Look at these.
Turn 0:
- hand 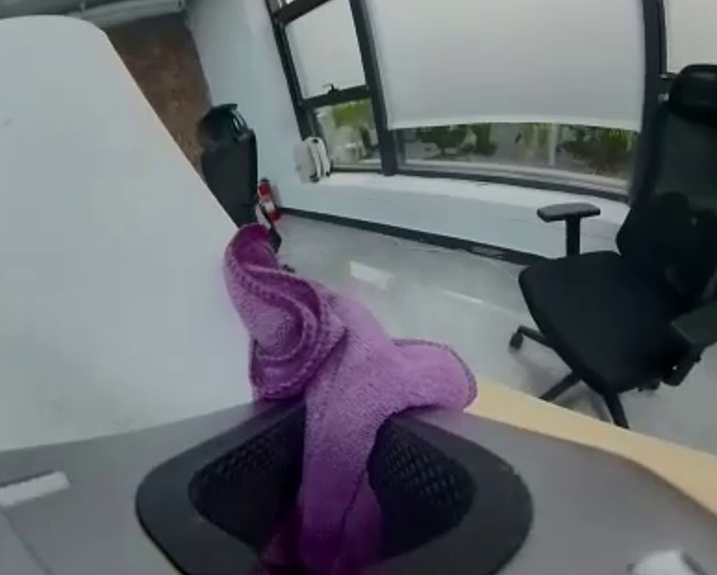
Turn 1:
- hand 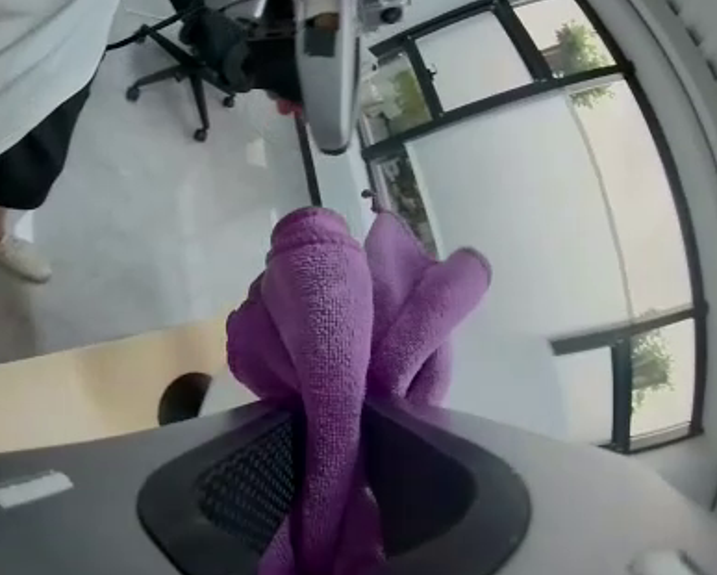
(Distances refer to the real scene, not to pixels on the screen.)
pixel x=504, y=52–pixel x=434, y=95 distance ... 0.65 meters
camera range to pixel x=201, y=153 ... 1.18 meters
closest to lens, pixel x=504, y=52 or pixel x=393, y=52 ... Pixel x=504, y=52
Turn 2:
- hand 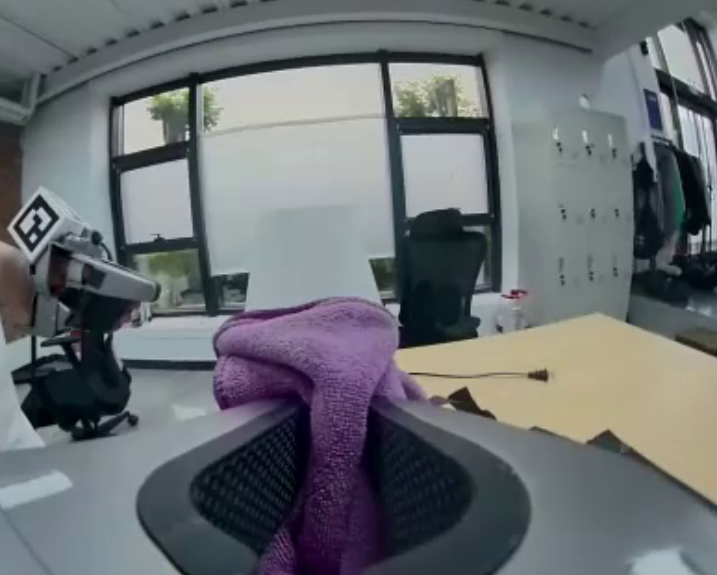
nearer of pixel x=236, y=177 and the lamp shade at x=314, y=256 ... The lamp shade at x=314, y=256
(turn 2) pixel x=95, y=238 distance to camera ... 0.26 meters
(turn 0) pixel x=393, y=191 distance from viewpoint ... 1.90 meters
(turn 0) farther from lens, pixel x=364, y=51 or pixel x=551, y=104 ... Pixel x=364, y=51
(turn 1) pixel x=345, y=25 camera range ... 0.12 meters
